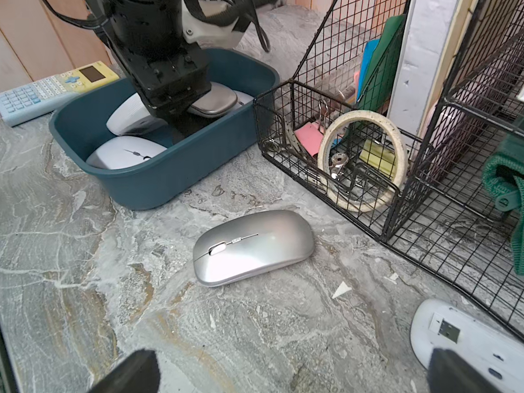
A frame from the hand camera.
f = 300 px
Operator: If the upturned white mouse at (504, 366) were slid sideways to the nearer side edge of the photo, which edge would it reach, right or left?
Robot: Right
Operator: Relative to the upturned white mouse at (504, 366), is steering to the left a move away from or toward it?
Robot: Away from
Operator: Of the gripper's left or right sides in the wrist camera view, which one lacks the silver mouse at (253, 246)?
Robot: Right
